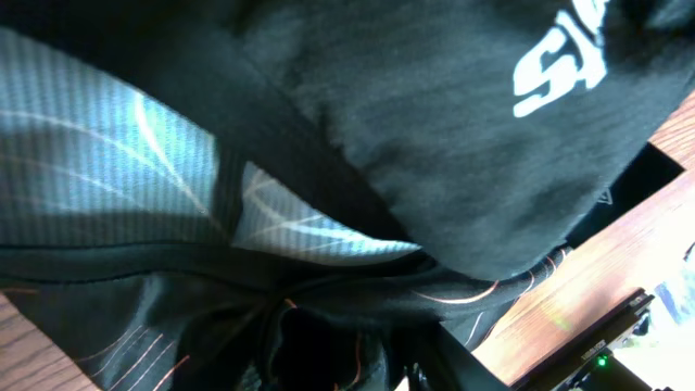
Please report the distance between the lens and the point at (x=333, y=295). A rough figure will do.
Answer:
About 8 centimeters.
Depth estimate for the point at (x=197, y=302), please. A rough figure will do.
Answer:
11 centimeters from the camera.
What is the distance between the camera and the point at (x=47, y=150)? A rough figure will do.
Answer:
I'd say 8 centimeters.
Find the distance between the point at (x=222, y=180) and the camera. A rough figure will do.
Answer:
Close to 10 centimeters.
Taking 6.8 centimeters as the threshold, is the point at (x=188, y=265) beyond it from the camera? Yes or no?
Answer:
Yes.
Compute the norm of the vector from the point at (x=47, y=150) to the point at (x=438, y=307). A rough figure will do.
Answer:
~9 centimeters
